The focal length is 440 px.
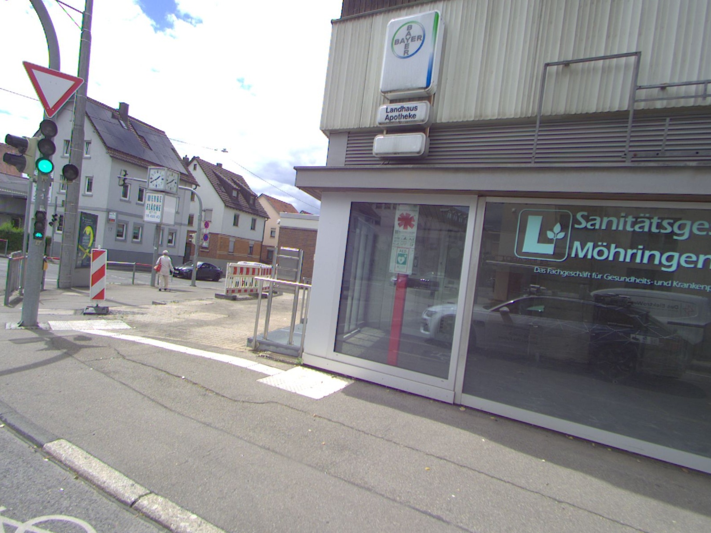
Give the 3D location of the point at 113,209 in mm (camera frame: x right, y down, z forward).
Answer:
(-18966, -4317, 33450)

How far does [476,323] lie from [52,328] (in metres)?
6.74

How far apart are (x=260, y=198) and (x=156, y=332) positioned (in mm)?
57244

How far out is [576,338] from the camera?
8.47m

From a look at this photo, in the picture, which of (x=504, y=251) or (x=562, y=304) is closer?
(x=562, y=304)

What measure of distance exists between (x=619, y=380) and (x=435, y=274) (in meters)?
4.26

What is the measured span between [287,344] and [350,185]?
8.53ft

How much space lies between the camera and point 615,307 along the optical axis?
14.0 metres

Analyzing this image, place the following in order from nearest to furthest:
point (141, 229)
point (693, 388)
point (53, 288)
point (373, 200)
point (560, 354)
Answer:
point (373, 200), point (693, 388), point (560, 354), point (53, 288), point (141, 229)

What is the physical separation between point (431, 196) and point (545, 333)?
4.79 meters

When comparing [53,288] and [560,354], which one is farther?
[53,288]

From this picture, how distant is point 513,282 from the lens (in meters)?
14.6

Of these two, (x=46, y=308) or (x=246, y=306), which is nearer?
(x=46, y=308)

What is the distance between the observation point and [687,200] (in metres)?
4.04

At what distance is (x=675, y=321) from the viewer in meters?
8.13

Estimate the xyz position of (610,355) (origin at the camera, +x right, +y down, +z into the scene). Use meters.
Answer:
(5.77, 1.96, 10.23)

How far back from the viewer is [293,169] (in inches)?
228

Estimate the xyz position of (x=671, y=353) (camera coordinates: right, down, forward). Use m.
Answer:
(5.64, 1.51, 8.13)

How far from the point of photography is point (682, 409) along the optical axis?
5.87m

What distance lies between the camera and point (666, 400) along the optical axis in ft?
20.5

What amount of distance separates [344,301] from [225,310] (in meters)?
6.48

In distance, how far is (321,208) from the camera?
592 centimetres

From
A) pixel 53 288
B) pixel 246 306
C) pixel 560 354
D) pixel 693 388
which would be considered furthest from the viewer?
pixel 53 288
